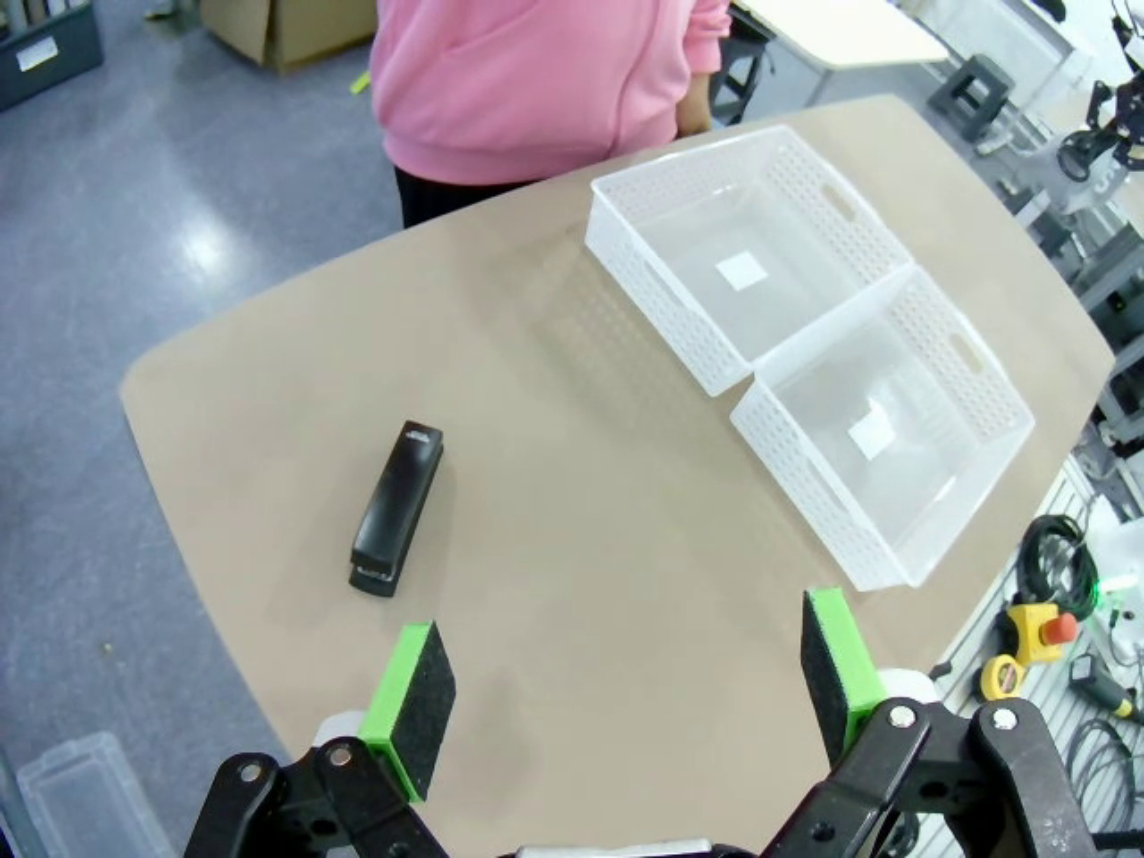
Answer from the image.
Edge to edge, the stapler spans 3.2 cm.
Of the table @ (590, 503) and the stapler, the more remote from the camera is the table.
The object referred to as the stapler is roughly 12.2 cm long.
